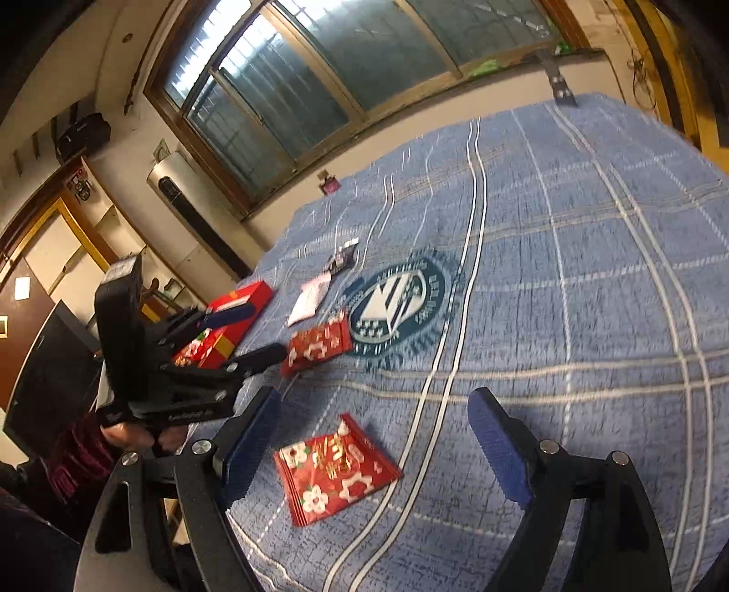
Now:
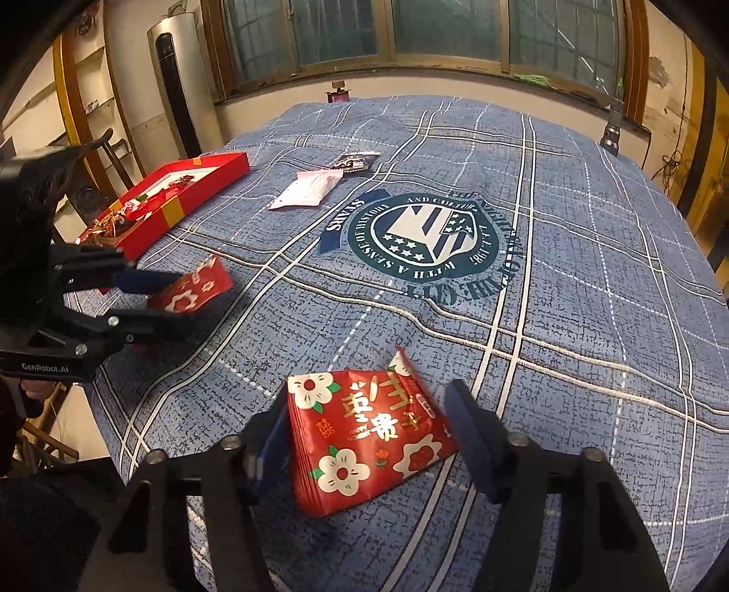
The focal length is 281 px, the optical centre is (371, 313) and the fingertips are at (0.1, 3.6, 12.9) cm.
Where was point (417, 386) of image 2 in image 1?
[354, 439]
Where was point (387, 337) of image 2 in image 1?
[349, 408]
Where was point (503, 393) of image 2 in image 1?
[435, 430]
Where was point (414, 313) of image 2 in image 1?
[368, 384]
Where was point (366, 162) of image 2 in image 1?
[346, 256]
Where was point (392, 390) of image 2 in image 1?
[334, 446]
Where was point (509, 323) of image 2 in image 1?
[445, 365]
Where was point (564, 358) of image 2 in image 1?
[497, 381]
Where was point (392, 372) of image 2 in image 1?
[337, 433]
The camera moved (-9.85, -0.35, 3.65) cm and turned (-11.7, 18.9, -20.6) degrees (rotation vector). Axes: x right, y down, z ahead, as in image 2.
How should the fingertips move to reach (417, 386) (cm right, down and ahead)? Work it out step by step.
Match in image 1: (354, 439)
Lens distortion: small
With the camera's turn undone = (354, 439) rotated by (11.7, -18.9, 20.6) degrees = (225, 354)
Parallax in x = 225 - 417 = -192 px
Pixels from centre = 225 - 371 = -146 px
Depth = (focal length * move right - pixels from centre * move ahead) / parallax = (281 * (-9.85) - (-146) * 3.65) / (-192) = (-2767.85 - (-532.9)) / (-192) = -2234.95 / (-192) = 11.6 cm
Right of the camera ≈ 2.0 cm
Down from the camera ≈ 3.2 cm
From the fingertips = (right, down, depth) - fingertips = (2.0, 3.2, 11.6) - (0.1, 3.6, 12.9) = (1.9, -0.4, -1.3) cm
Between the fingers? yes
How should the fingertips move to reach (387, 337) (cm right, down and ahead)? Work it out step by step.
Match in image 1: (349, 408)
Lens distortion: small
With the camera's turn undone = (349, 408) rotated by (11.7, -18.9, 20.6) degrees = (230, 323)
Parallax in x = 230 - 387 = -157 px
Pixels from centre = 230 - 371 = -141 px
Depth = (focal length * move right - pixels from centre * move ahead) / parallax = (281 * (-9.85) - (-141) * 3.65) / (-157) = (-2767.85 - (-514.65)) / (-157) = -2253.2 / (-157) = 14.4 cm
Right of the camera = (x - centre x) * depth / focal length = (387 - 371) * 14.4 / 281 = 0.8 cm
Down from the camera = (y - centre y) * depth / focal length = (337 - 313) * 14.4 / 281 = 1.2 cm
From the fingertips = (right, down, depth) - fingertips = (0.8, 1.2, 14.4) - (0.1, 3.6, 12.9) = (0.7, -2.4, 1.5) cm
Between the fingers? no
